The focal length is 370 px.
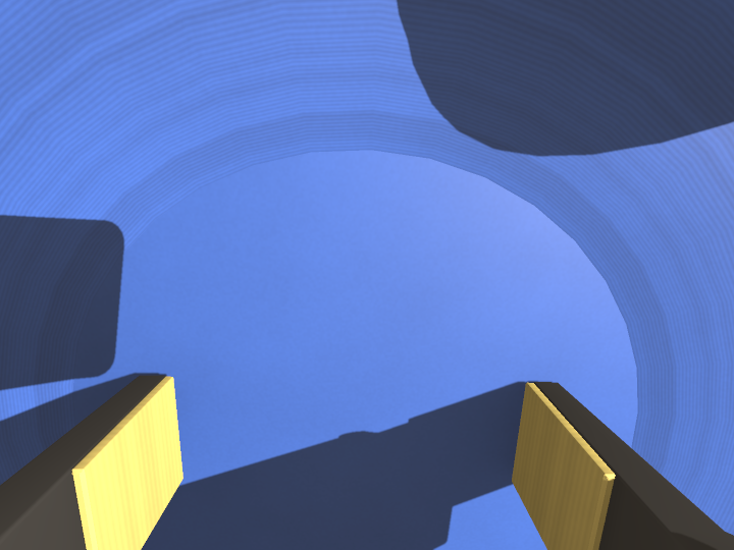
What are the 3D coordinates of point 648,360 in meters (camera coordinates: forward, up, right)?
(0.075, -0.017, 0.057)

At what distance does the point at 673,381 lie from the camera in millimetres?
74

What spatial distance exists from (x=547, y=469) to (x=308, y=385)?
0.05m

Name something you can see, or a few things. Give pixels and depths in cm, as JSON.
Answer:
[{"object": "plate", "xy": [369, 250], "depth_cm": 6.9}]

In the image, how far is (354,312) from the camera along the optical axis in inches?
2.86

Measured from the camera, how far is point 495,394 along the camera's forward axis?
0.08 metres

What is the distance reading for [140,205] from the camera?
66mm

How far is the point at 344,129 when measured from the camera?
0.06 metres

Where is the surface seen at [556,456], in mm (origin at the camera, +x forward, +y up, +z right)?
(64, -31, 32)

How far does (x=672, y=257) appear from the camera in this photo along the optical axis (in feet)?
0.22

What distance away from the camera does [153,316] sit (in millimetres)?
73

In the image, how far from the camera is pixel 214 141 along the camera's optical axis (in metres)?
0.06
